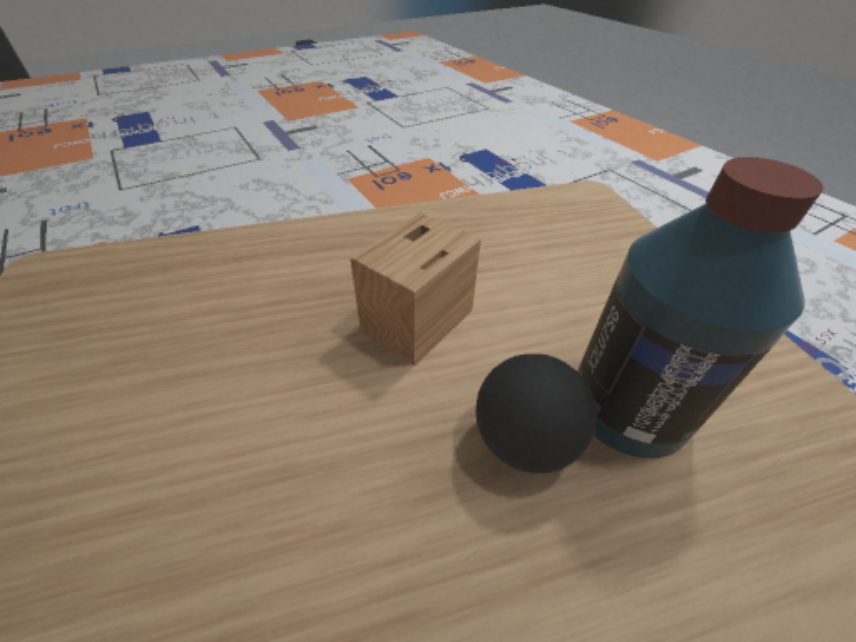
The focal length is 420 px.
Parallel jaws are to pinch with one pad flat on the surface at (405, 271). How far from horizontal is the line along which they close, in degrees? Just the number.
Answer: 90
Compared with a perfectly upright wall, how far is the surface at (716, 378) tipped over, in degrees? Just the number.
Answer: 0
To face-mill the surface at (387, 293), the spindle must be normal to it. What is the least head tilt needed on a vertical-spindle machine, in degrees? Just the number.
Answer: 90
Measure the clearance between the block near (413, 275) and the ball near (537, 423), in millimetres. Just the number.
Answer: 50
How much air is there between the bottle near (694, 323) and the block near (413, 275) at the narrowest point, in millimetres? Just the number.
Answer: 81
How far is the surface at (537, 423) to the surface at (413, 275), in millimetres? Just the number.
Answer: 100
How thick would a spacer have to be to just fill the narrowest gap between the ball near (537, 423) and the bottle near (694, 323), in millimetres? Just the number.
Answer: 7
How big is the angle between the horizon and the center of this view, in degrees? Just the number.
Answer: 45
